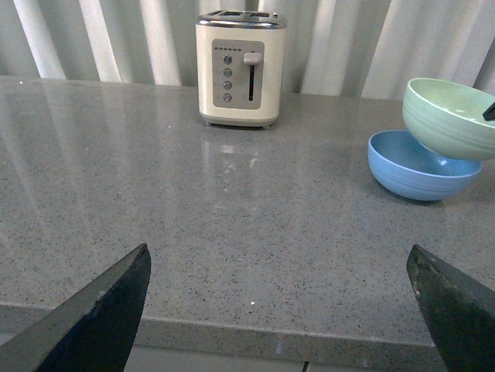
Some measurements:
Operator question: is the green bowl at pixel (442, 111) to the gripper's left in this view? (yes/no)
no
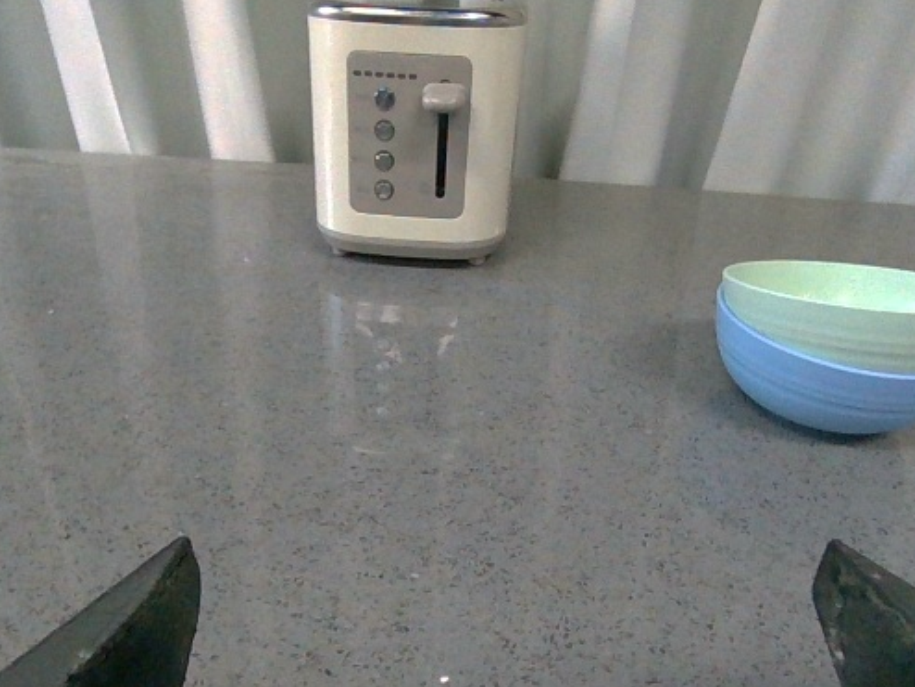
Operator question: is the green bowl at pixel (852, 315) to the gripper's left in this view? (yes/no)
no
